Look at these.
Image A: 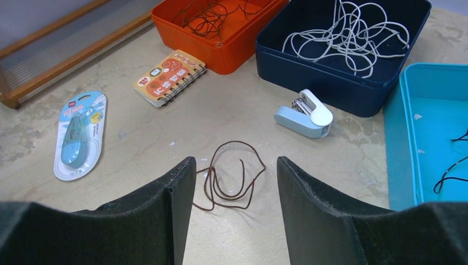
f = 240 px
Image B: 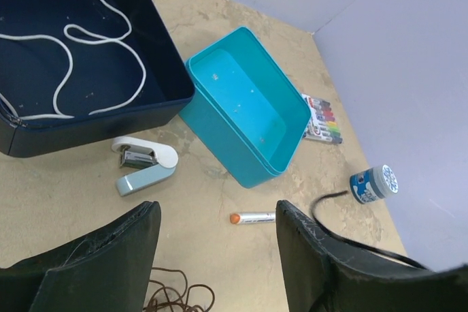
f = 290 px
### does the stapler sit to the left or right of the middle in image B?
left

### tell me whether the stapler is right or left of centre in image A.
right

